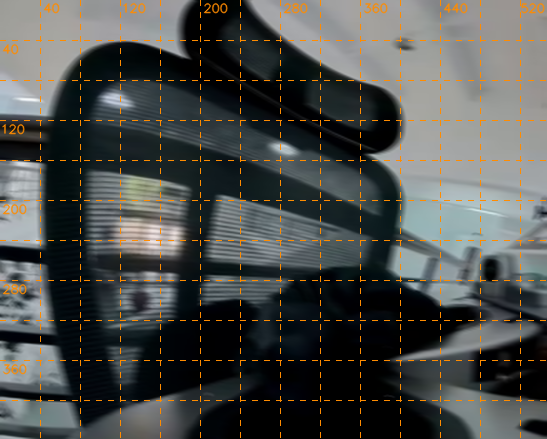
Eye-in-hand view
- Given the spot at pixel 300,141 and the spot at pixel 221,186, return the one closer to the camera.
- the spot at pixel 221,186
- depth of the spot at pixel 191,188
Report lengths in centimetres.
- approx. 23.3 centimeters
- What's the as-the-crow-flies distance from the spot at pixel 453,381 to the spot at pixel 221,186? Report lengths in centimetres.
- approx. 26.4 centimeters
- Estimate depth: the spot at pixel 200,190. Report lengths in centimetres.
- approx. 23.8 centimeters
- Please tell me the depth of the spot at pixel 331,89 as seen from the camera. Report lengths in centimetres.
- approx. 32.2 centimeters
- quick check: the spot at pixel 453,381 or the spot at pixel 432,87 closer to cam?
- the spot at pixel 453,381
